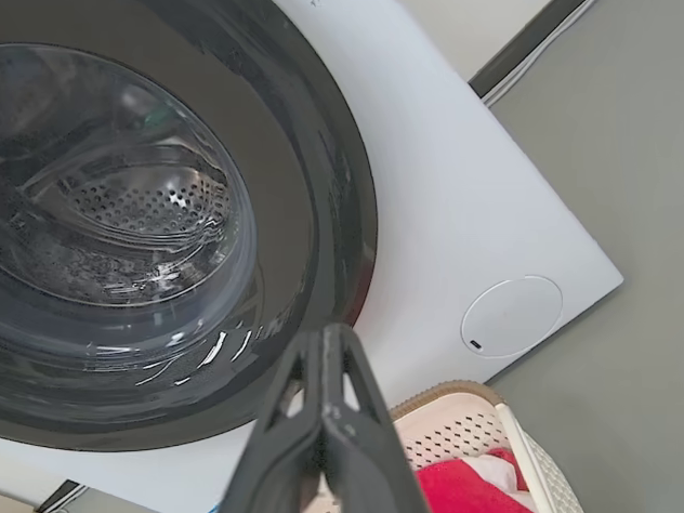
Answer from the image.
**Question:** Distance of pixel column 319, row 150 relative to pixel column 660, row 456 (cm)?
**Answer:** 42.6 centimetres.

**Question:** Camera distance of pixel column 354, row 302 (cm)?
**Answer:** 51.7 centimetres.

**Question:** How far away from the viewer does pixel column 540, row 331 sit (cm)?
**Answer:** 65.0 centimetres.

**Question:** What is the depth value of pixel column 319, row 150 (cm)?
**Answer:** 43.0 centimetres.

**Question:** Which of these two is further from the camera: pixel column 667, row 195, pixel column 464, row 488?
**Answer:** Pixel column 667, row 195.

